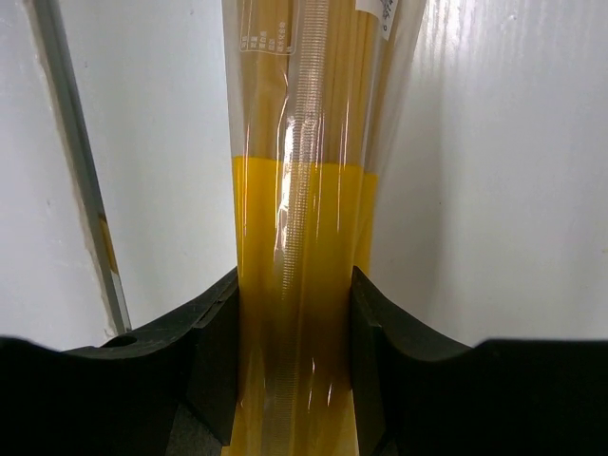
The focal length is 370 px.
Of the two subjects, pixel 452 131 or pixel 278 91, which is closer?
pixel 278 91

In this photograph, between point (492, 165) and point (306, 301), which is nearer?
point (306, 301)

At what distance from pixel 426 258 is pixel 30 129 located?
0.237 meters

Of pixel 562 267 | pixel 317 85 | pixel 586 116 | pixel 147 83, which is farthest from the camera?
pixel 147 83

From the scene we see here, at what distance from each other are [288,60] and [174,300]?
179mm

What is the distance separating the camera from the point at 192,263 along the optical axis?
0.224 metres

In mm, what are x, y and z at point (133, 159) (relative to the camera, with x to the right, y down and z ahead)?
(-101, -38, 210)

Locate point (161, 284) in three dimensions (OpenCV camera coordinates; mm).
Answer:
(-95, 37, 235)

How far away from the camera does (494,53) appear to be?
15.1 centimetres

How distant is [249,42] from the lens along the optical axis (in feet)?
0.365

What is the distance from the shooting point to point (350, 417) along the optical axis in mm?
121

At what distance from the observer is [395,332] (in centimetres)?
8.2

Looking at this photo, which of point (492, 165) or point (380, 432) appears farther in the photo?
point (492, 165)

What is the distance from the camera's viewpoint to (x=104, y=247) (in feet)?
0.775

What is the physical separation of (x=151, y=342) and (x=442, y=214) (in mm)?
144

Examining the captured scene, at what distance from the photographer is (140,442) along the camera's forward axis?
0.202 ft

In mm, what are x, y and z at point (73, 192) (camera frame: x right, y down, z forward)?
(-146, -20, 225)

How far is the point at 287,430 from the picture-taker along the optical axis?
0.115 meters

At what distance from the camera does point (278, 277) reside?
0.371 ft

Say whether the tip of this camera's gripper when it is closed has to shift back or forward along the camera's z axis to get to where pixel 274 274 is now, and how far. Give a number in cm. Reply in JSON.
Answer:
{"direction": "back", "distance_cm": 3.6}

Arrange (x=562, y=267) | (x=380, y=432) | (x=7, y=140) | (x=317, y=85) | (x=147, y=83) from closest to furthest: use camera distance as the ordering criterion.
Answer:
1. (x=380, y=432)
2. (x=317, y=85)
3. (x=562, y=267)
4. (x=147, y=83)
5. (x=7, y=140)

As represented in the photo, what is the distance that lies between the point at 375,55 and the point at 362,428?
0.108m

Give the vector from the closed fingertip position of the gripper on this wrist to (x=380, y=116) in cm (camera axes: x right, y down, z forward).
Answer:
(3.6, -6.7, 1.5)

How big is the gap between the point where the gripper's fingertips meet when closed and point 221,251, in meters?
0.081

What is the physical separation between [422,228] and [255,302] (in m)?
0.101

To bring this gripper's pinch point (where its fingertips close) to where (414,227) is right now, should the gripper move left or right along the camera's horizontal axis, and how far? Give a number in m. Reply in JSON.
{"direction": "right", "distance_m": 0.056}

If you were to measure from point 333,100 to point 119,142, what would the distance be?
153 millimetres
